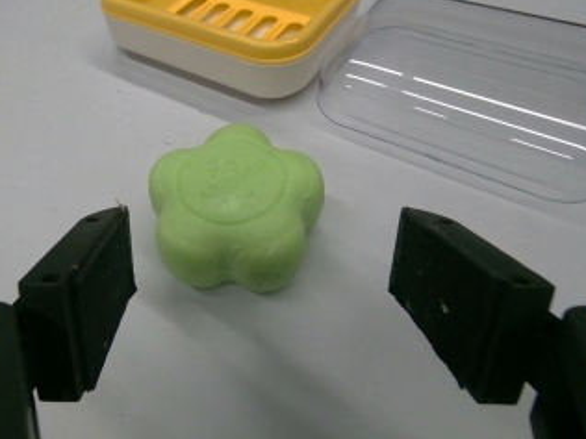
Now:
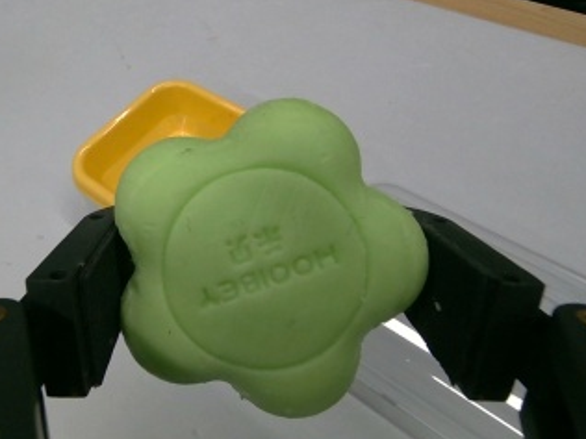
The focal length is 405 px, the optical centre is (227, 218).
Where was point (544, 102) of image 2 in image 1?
out of view
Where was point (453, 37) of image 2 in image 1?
out of view
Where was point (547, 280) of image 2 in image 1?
[566, 68]
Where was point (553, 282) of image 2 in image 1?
[572, 69]
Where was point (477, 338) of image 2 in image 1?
on the gripper
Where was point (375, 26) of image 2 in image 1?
out of view
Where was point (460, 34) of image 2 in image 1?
out of view
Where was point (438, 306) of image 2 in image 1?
on the gripper
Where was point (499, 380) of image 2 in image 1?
on the gripper
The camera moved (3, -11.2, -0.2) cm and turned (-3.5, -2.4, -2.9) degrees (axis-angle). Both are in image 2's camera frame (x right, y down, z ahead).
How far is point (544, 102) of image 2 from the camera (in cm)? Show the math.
Match in image 1: out of view, so can't triangulate
Depth ≈ 26.1 cm
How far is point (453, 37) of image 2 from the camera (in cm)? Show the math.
Match in image 1: out of view, so can't triangulate
Depth ≈ 30.1 cm
